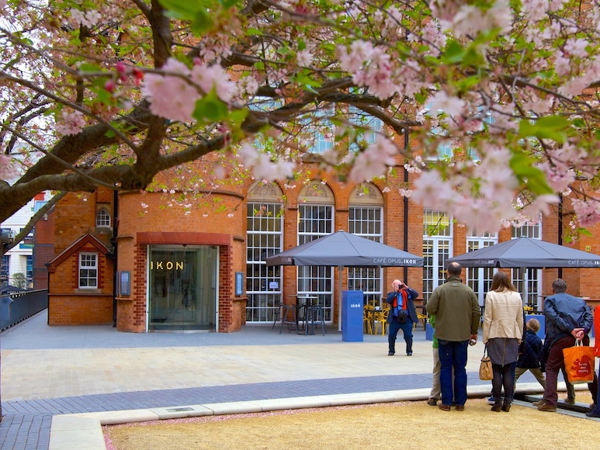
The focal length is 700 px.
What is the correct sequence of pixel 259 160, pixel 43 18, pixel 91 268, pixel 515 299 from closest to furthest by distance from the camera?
pixel 259 160, pixel 43 18, pixel 515 299, pixel 91 268

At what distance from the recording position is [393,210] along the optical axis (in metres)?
23.3

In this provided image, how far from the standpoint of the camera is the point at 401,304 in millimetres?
14565

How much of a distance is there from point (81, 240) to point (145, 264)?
11.6ft

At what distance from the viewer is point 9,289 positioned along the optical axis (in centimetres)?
3933

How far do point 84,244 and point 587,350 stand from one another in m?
17.1

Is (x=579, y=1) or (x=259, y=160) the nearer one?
(x=259, y=160)

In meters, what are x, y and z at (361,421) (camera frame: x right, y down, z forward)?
(0.72, 2.30, 8.21)

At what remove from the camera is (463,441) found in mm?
7218

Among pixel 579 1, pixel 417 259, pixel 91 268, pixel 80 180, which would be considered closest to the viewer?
pixel 80 180

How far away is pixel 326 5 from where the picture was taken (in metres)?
6.04

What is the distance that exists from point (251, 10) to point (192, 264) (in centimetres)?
1445

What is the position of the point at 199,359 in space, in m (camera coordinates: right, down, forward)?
(-1.99, 2.67, 13.92)

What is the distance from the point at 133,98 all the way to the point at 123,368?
5051mm

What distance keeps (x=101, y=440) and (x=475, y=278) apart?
19.6m

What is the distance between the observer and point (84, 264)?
22316 mm

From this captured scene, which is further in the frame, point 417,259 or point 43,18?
point 417,259

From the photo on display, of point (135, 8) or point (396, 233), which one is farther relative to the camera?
point (396, 233)

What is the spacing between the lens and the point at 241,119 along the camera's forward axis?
285cm

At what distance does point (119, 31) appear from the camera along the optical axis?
30.7 feet

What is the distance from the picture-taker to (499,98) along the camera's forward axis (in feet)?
16.6

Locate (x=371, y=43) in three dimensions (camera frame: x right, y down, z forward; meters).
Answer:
(0.39, -0.99, 3.80)

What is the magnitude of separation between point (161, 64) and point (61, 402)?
21.6ft
